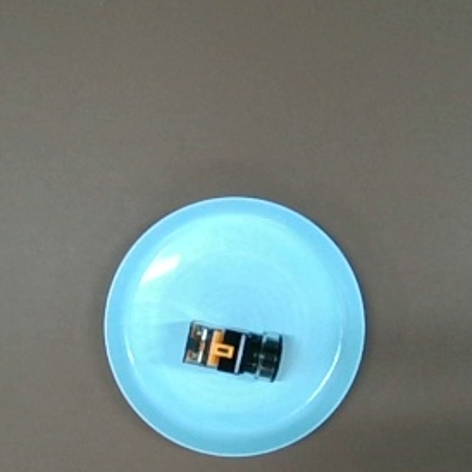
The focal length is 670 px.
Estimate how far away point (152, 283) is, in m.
0.49
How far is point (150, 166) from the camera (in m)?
0.49
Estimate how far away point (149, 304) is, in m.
0.49
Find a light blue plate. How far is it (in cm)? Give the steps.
Location: (233, 264)
Edges: (105, 327), (364, 327)
Apparent size = 364 - 105 = 259 px
Real size ≈ 18.6 cm
Depth = focal length · real size / apparent size = 670 · 18.6 / 259 = 48.1 cm
